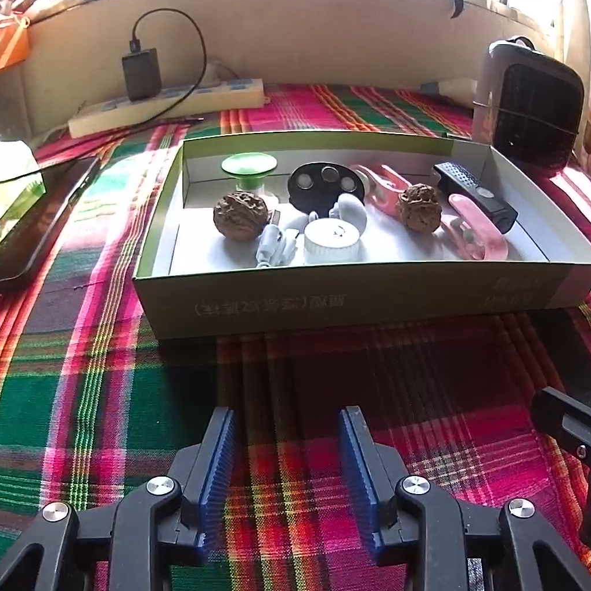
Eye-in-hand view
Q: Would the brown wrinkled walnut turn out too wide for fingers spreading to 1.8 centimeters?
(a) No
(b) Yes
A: (b)
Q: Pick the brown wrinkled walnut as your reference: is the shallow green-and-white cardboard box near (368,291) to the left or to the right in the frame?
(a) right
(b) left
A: (a)
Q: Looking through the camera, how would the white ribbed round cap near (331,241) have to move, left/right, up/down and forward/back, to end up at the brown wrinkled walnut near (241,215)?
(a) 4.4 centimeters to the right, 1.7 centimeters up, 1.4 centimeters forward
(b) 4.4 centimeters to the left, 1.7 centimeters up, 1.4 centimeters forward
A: (b)
